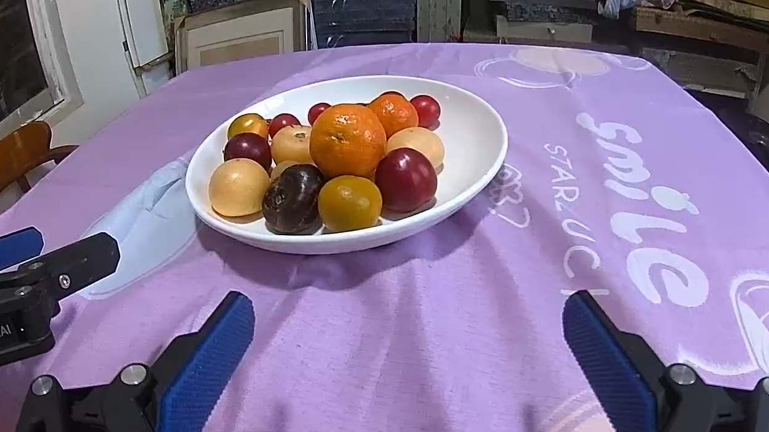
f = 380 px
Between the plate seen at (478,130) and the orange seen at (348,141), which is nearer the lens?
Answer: orange
